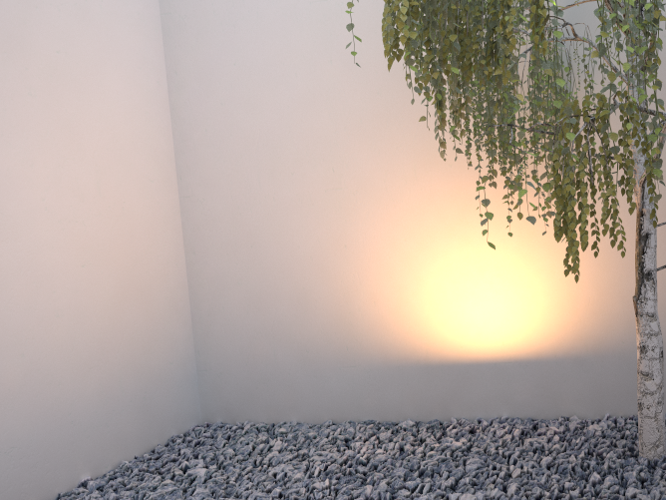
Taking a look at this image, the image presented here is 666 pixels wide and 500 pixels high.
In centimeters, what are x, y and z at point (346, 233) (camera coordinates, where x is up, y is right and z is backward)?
(8, 7, -428)

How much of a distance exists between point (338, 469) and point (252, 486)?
0.33 meters

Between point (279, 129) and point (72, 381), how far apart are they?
141 centimetres

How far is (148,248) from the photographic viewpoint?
444 centimetres

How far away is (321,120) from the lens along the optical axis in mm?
4279

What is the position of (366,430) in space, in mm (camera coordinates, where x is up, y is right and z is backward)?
(-863, 170, -4170)

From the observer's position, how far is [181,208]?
4.65m

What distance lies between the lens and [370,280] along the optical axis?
4259 millimetres

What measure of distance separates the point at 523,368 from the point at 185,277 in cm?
177

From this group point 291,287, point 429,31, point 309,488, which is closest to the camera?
point 429,31

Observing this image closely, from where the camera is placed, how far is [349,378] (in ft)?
14.3

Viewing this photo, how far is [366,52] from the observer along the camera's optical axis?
415cm

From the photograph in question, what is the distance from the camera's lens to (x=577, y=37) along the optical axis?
304 centimetres

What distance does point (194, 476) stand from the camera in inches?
152

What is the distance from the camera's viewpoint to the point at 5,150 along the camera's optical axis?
3.76 metres

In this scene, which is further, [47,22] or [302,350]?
[302,350]

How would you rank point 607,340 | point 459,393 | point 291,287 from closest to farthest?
point 607,340, point 459,393, point 291,287

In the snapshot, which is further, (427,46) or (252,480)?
(252,480)

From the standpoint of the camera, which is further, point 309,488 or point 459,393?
point 459,393

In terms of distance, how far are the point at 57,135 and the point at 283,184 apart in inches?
37.0

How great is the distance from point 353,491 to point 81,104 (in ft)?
6.66

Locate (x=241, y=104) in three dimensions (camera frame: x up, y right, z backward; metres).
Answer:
(0.70, -0.42, -4.45)

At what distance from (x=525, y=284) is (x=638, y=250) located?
2.74 ft
